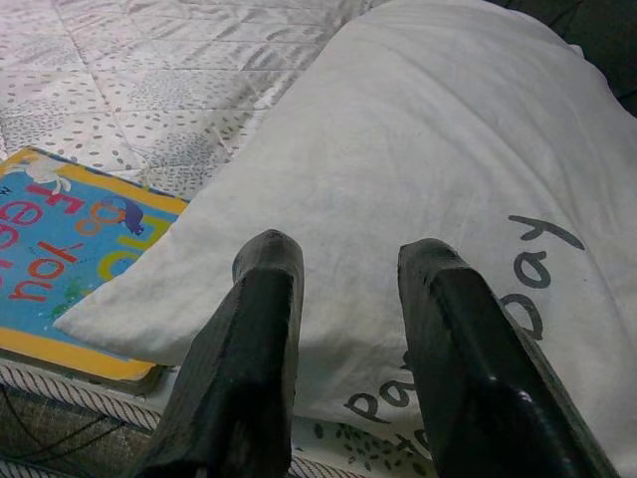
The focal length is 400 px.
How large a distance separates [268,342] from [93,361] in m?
0.237

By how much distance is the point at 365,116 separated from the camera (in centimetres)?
24.7

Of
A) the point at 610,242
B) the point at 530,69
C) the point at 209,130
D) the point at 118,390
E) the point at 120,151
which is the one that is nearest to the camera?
the point at 610,242

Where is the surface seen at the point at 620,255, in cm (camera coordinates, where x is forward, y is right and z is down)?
(19.0, 14.1, 1.0)

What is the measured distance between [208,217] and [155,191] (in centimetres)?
15.6

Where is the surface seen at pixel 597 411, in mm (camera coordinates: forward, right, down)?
(162, 110, 71)

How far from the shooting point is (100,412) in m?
0.233

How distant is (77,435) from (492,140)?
0.291 meters

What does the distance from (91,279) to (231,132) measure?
0.251 metres

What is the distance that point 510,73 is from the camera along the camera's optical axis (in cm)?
28.6

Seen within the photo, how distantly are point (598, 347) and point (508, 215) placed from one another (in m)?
0.068

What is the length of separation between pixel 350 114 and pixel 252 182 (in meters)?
0.075

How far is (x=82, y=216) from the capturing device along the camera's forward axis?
0.324m

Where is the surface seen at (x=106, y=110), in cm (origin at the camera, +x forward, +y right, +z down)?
(44.3, -23.4, -13.5)

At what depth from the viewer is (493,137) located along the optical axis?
8.90 inches

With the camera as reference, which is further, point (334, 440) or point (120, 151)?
point (120, 151)

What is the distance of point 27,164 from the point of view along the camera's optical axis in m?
0.353

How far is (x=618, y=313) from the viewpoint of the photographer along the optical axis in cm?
17.6

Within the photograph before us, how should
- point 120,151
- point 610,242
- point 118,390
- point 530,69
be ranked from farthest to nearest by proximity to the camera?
point 120,151 > point 530,69 > point 118,390 > point 610,242

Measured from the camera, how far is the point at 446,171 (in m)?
0.214

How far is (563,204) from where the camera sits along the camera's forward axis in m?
0.204

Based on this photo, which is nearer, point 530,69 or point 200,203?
point 200,203
